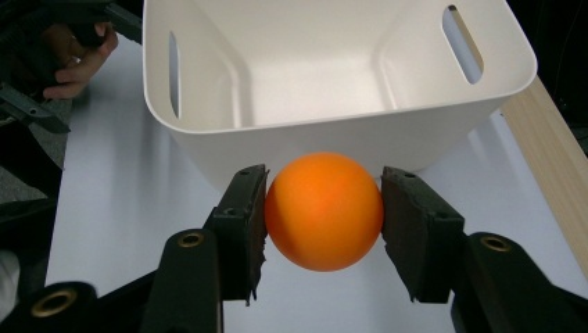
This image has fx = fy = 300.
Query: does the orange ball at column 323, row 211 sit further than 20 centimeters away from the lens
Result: no
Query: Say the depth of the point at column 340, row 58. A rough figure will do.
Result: 38 centimeters
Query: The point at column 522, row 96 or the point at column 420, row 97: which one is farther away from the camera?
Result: the point at column 522, row 96
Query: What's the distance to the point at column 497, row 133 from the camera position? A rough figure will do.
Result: 35 centimeters
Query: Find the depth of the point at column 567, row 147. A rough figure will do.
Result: 38 centimeters
